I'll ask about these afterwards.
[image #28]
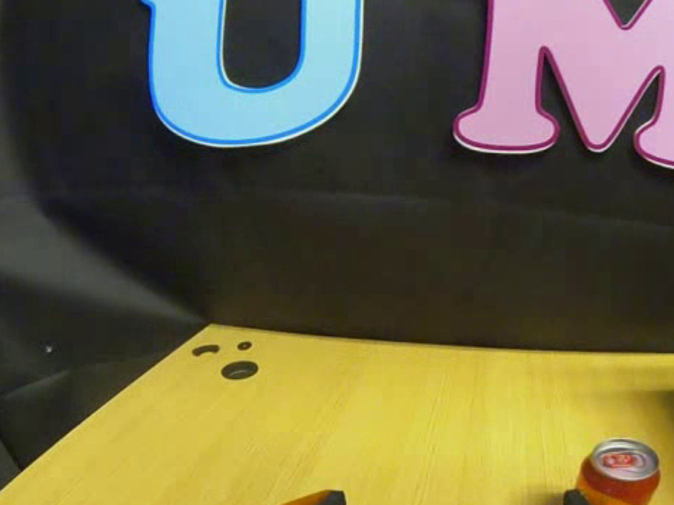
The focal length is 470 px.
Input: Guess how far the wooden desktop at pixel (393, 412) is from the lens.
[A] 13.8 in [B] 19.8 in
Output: [B]
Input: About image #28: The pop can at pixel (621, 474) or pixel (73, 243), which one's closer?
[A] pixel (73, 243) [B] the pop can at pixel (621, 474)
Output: [B]
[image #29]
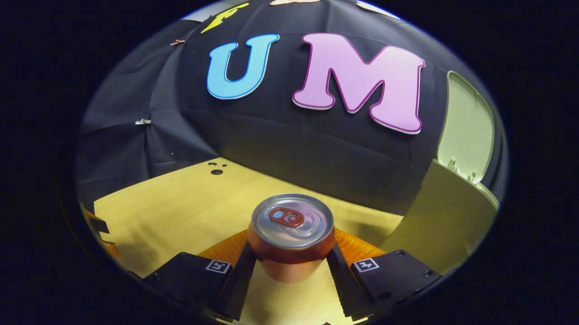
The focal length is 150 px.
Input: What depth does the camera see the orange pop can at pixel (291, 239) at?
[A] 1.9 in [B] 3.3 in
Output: [B]
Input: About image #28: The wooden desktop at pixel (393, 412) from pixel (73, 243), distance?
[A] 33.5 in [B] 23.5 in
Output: [B]
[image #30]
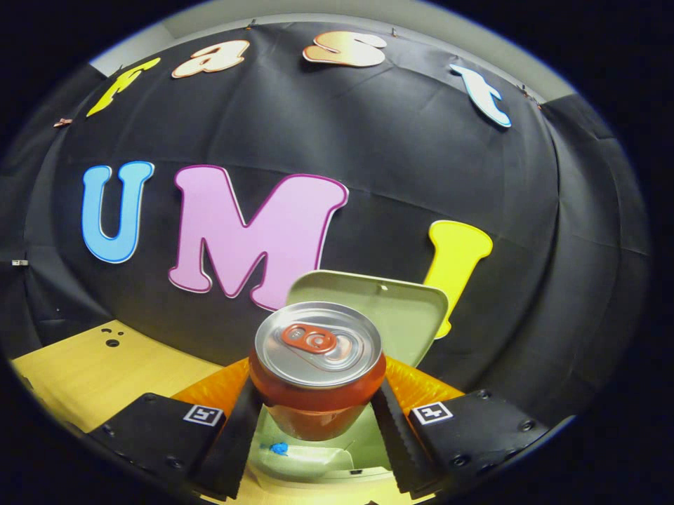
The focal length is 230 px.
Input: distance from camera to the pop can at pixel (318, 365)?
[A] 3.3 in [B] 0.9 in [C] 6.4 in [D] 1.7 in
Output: [A]
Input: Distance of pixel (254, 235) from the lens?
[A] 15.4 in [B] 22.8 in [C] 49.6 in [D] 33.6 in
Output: [A]
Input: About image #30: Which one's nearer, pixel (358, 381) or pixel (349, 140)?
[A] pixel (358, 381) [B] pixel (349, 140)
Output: [A]
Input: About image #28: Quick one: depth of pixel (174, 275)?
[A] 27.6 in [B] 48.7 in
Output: [A]
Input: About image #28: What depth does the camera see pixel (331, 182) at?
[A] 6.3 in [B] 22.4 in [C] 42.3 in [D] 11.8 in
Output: [B]
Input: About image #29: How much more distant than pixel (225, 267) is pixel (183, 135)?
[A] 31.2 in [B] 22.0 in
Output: [B]
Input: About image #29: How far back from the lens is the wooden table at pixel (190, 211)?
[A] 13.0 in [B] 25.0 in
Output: [A]
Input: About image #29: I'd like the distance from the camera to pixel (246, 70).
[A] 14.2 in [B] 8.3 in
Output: [A]
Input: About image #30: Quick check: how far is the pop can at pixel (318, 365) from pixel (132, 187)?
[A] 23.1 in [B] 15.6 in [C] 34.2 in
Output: [A]
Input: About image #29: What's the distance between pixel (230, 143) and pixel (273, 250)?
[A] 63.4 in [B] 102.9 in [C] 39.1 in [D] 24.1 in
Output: [D]
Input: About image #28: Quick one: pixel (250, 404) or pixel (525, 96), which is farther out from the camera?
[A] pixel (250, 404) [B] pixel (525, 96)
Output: [A]
